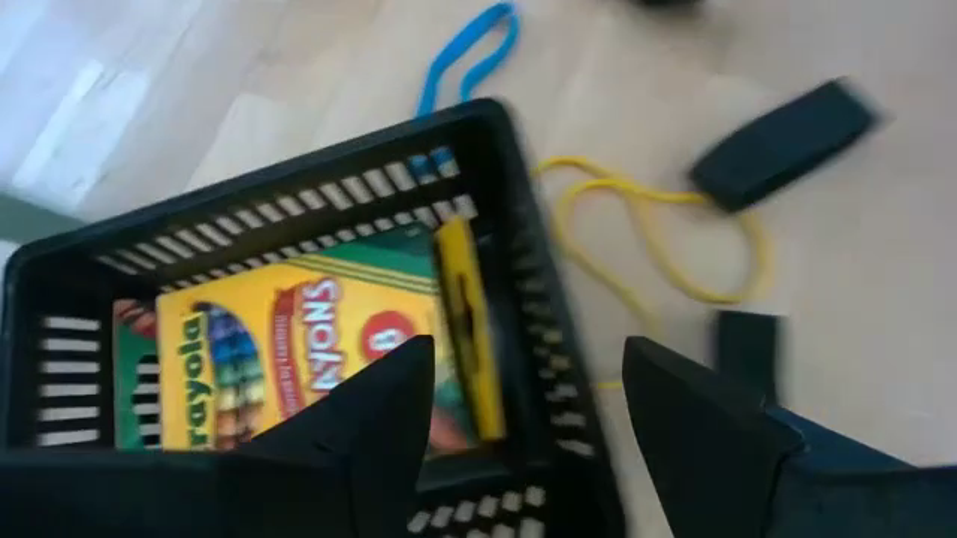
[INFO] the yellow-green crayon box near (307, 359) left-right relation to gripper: Left.
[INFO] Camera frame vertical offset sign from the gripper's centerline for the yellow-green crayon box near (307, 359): Down.
